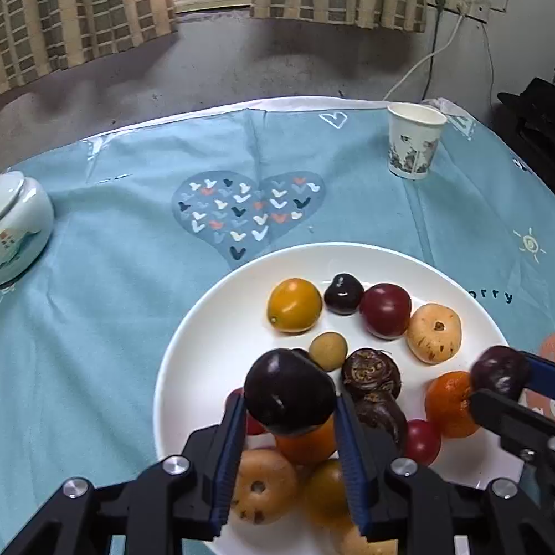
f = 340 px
Operator: If this photo were flipped top to bottom, which half would the red fruit @ (385, 307) appear in, left or right?
Robot: right
Operator: Stitching this image onto the right end of a panorama, would the paper cup sit nearer the stitch line than the far edge?
Robot: no
